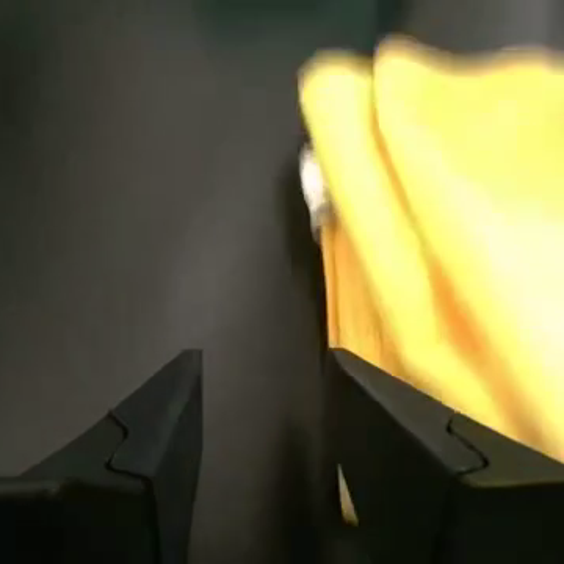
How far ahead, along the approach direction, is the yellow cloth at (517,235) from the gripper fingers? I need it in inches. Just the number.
1.2

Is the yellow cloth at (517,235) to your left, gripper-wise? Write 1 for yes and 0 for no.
0

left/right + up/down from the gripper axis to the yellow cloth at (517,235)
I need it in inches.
2.6 right, 0.9 up

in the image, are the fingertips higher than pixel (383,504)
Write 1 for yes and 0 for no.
1

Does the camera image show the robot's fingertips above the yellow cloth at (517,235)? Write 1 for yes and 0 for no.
0

